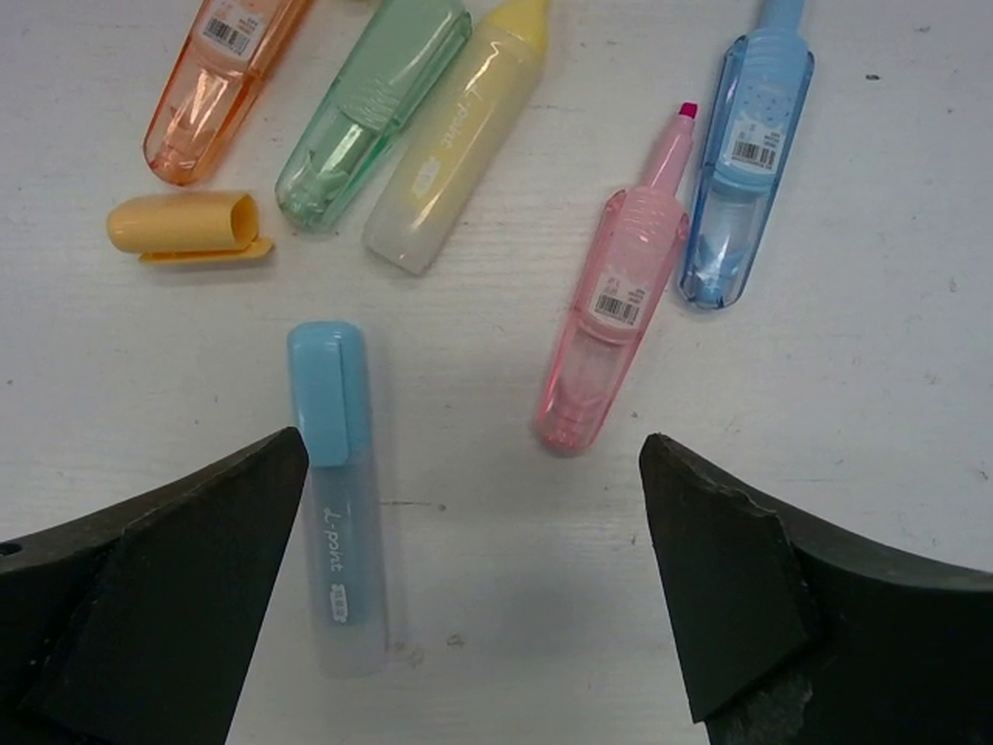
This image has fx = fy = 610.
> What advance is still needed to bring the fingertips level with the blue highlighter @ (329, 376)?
39 mm
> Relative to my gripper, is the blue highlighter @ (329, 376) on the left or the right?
left
